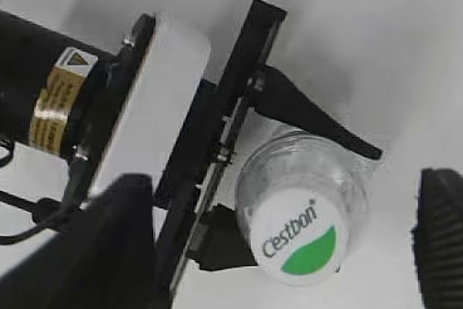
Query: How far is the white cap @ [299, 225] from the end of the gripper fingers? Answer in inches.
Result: ~3.6 in.
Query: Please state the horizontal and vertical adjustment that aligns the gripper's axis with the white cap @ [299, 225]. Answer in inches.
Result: Right 0.2 in, down 2.2 in.
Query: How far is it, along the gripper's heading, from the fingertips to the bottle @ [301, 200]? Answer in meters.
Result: ~0.076 m.
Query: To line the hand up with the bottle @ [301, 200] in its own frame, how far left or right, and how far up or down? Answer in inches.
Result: Right 0.2 in, down 1.9 in.
